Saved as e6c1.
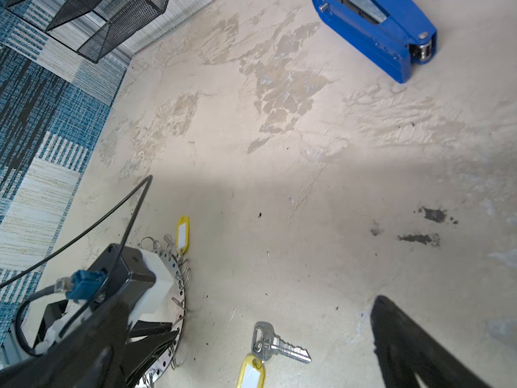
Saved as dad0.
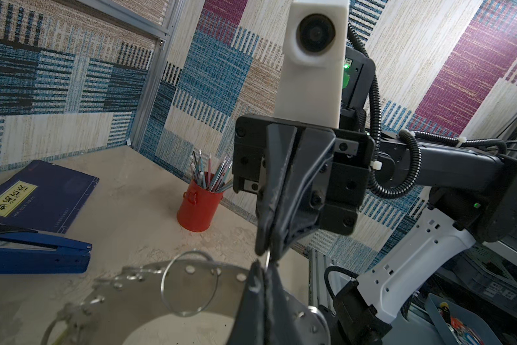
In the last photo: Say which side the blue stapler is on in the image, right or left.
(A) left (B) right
A

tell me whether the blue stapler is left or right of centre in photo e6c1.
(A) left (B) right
B

